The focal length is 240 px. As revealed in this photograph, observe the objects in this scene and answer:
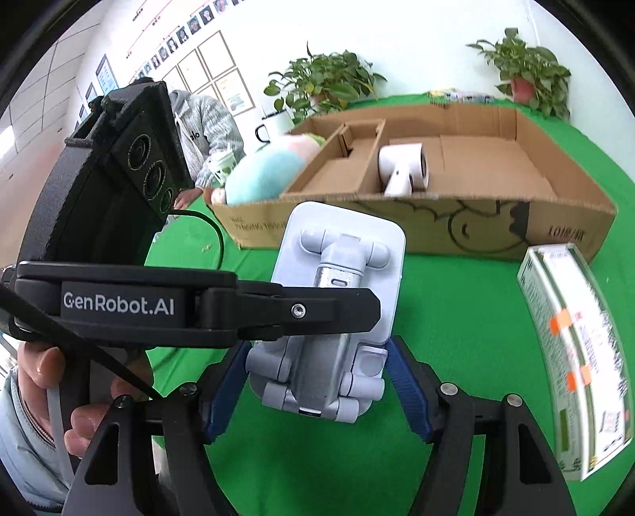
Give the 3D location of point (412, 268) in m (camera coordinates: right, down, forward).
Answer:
(0.076, -0.006, 0.191)

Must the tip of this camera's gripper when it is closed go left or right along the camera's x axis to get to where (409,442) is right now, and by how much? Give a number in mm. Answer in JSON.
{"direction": "right", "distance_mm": 50}

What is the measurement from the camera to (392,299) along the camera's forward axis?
0.385 ft

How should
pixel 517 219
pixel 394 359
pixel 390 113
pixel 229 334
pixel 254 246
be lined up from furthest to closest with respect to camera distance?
pixel 390 113 → pixel 254 246 → pixel 517 219 → pixel 394 359 → pixel 229 334

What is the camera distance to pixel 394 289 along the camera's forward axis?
0.119m

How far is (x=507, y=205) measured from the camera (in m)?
0.132

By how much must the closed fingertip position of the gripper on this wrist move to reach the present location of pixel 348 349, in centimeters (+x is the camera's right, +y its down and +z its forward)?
(1.2, -0.2, -2.1)

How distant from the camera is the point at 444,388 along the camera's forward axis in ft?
0.238

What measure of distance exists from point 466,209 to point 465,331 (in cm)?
8.7

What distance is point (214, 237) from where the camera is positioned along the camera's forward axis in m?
0.339

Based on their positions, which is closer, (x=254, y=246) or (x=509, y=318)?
(x=509, y=318)

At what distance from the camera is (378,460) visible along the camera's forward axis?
0.106 meters

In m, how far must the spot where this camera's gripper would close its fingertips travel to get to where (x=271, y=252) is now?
0.160

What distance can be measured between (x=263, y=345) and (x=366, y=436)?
0.082 m

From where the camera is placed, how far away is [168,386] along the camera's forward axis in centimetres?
18.1

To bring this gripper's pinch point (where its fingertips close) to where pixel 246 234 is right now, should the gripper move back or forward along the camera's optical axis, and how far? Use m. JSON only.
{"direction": "forward", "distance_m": 0.136}

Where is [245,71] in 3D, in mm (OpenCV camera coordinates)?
(-465, -1276, 1073)

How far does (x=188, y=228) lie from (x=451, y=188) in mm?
436

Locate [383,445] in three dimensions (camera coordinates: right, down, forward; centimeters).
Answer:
(3.7, 9.7, 11.2)

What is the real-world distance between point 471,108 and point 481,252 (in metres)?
0.416

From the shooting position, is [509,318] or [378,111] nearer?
[509,318]

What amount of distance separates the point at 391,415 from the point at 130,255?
0.156m

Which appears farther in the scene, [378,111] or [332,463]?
[378,111]

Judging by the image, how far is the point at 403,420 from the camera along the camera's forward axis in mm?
119

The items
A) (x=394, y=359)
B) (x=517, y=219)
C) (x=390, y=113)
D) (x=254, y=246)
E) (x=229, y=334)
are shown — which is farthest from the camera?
(x=390, y=113)

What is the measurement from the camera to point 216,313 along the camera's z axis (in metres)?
0.059

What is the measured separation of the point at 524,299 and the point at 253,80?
1636mm
